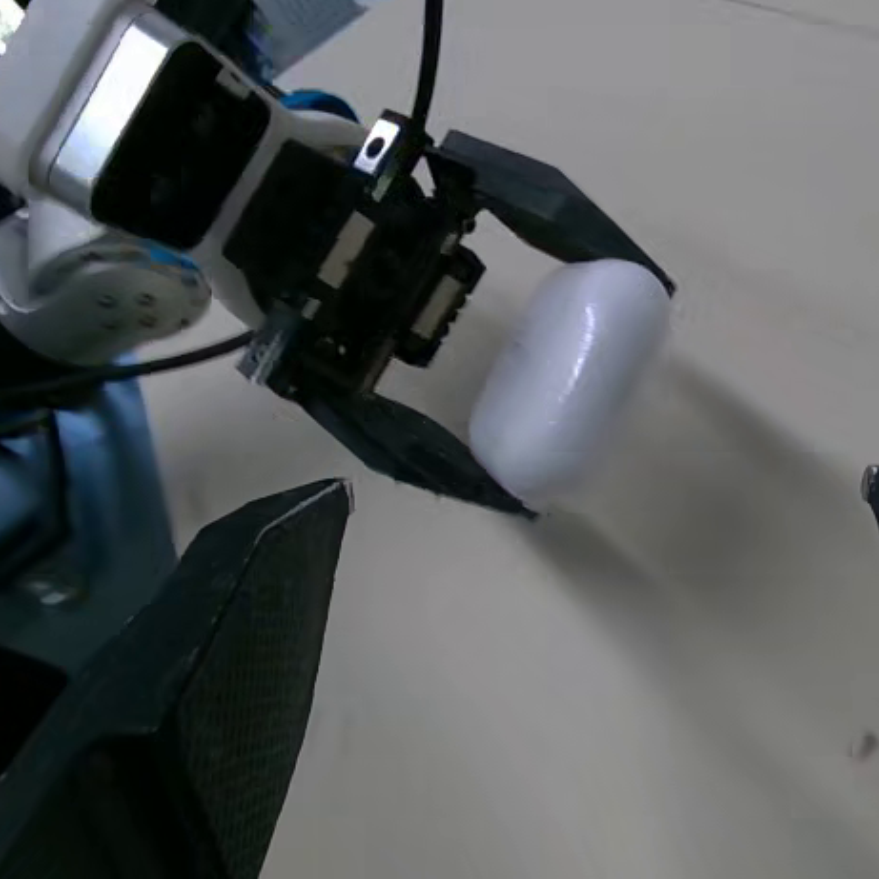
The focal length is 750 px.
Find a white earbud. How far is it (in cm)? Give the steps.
Pixel: (578, 353)
Endpoints: (503, 486), (630, 263)
Size in pixels = √((630 − 503)² + (486 − 263)²) = 257 px
True size ≈ 5.2 cm
Depth = focal length × true size ÷ size in pixels = 750 × 5.2 ÷ 257 = 15.2 cm
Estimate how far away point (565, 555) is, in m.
0.242
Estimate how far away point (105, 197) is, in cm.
14.6
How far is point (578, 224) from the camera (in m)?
0.167
